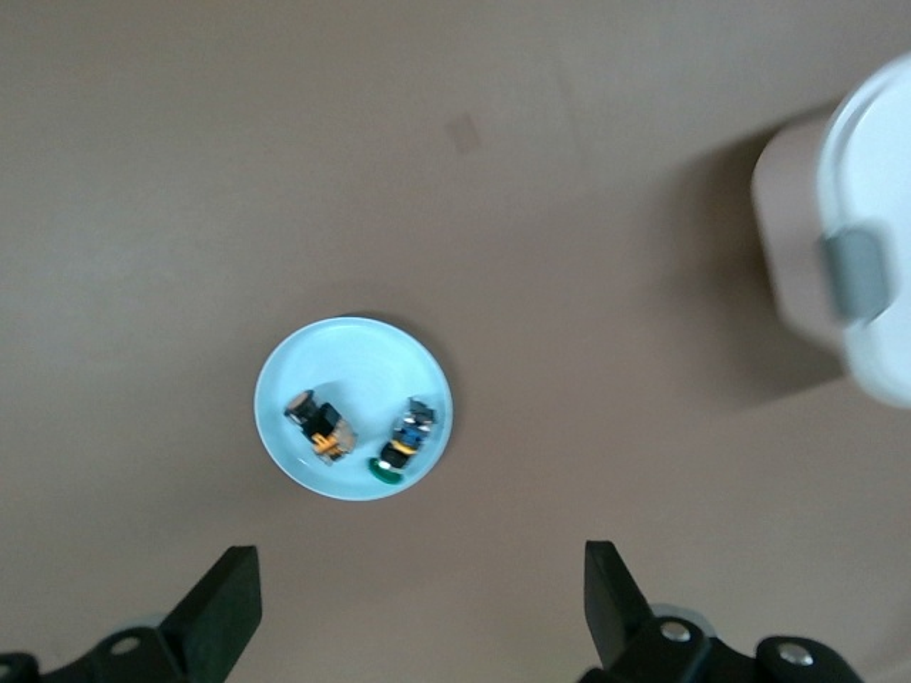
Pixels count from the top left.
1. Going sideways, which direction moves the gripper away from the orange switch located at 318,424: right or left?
Right.
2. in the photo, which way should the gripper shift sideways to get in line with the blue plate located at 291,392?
Left.
